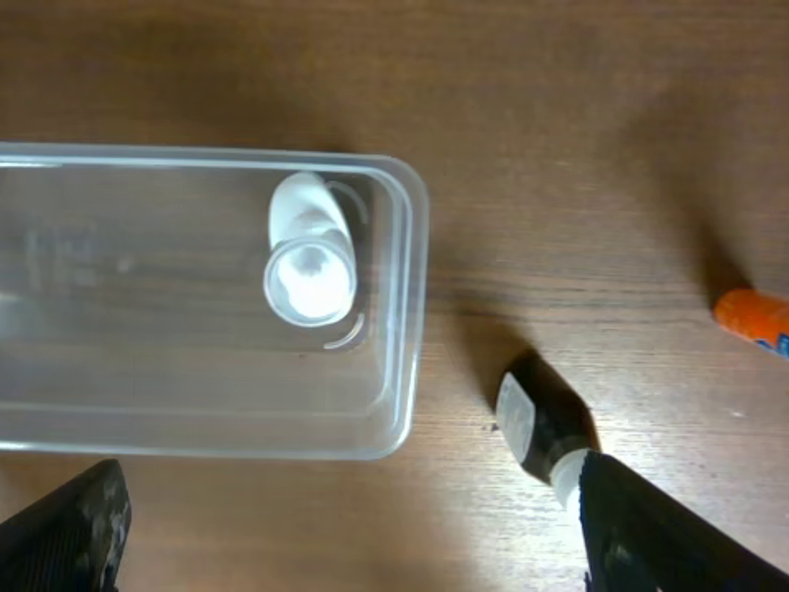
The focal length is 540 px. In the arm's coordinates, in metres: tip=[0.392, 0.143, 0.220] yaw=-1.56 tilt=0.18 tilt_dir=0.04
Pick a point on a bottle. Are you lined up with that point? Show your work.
Bottle: pixel (311, 268)
Spot straight below the gripper: (337, 312)
Offset right in the picture ~ -0.010 m
Offset up in the picture ~ 0.018 m
Picture right, in the arm's axes = (cos(yaw), sin(yaw)) = (cos(-1.56), sin(-1.56)) = (0.011, -1.000)
Picture up, in the arm's axes = (-sin(yaw), cos(yaw)) = (1.000, 0.011)
Move = offset right * picture right + offset up * picture up = -0.010 * (0.011, -1.000) + 0.018 * (1.000, 0.011) = (0.018, 0.010) m
Goal = tip + move = (0.392, 0.143) + (0.018, 0.010) = (0.410, 0.153) m
Distance to move = sqrt(0.018**2 + 0.010**2) = 0.021 m
Lined up (within 0.02 m)? 0.021 >= 0.02, so no
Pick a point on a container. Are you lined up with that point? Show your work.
Container: pixel (9, 395)
Spot straight below the gripper: (337, 312)
Offset right in the picture ~ -0.215 m
Offset up in the picture ~ -0.093 m
Picture right, in the arm's axes = (cos(yaw), sin(yaw)) = (cos(-1.56), sin(-1.56)) = (0.011, -1.000)
Picture up, in the arm's axes = (-sin(yaw), cos(yaw)) = (1.000, 0.011)
Move = offset right * picture right + offset up * picture up = -0.215 * (0.011, -1.000) + (-0.093) * (1.000, 0.011) = (-0.095, 0.214) m
Goal = tip + move = (0.392, 0.143) + (-0.095, 0.214) = (0.297, 0.357) m
Distance to move = sqrt((-0.095)**2 + 0.214**2) = 0.234 m
Lined up (within 0.02 m)? 0.234 >= 0.02, so no
